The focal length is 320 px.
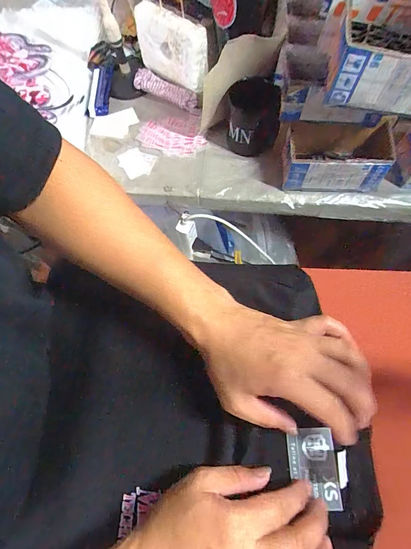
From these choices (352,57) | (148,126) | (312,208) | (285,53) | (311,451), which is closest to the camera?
(311,451)

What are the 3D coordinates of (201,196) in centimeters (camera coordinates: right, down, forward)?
(-0.7, -13.7, 56.4)

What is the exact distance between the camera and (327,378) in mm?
246

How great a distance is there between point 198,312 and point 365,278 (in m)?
0.21

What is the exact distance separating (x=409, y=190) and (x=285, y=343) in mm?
445

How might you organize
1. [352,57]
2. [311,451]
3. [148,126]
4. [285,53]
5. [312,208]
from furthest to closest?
[148,126]
[312,208]
[285,53]
[352,57]
[311,451]

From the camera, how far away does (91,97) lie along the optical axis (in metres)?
0.66

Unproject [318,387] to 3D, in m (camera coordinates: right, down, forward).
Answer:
(0.086, 0.086, 0.244)

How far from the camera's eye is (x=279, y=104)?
0.48 meters

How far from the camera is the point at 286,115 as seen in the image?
49.4cm

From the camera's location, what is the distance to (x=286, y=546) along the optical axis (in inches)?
9.02

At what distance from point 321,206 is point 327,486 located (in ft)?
1.35

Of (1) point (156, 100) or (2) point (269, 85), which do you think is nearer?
(2) point (269, 85)

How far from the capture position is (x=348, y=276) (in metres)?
0.36

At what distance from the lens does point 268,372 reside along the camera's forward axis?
24.9 centimetres

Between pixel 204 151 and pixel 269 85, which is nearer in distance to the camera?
pixel 269 85

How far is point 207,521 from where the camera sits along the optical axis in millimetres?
231

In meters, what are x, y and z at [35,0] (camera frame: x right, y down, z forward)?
(-0.407, -0.656, 0.768)

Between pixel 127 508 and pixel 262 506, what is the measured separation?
0.13 meters

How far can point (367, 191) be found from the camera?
53.8cm

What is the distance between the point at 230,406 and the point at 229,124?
461 mm

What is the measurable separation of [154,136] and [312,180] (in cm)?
30.7

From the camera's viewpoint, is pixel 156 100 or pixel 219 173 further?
pixel 156 100
